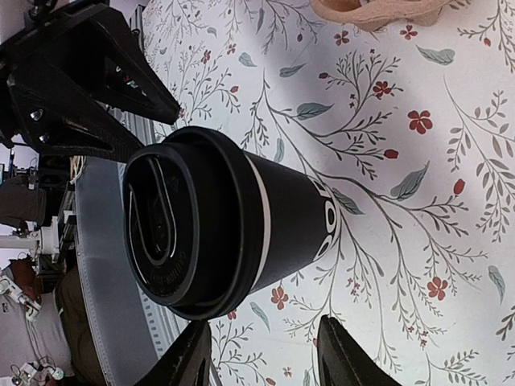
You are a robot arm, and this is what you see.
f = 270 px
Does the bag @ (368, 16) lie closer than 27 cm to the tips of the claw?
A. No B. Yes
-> B
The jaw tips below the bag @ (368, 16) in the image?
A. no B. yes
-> B
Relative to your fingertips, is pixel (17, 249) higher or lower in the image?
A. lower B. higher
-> B
